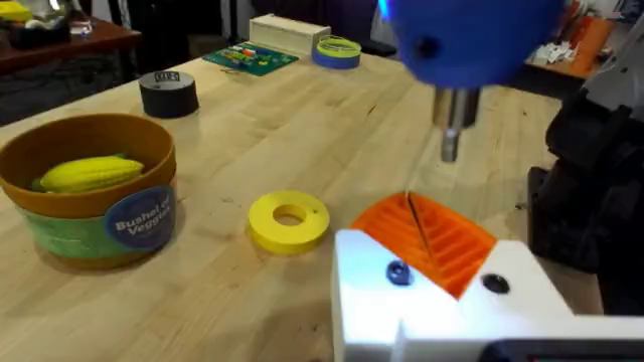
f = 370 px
gripper opening for the black tape roll at (x=169, y=93): 8 cm.
which nearer the black tape roll at (x=169, y=93) vs the yellow toy corn at (x=91, y=173): The yellow toy corn.
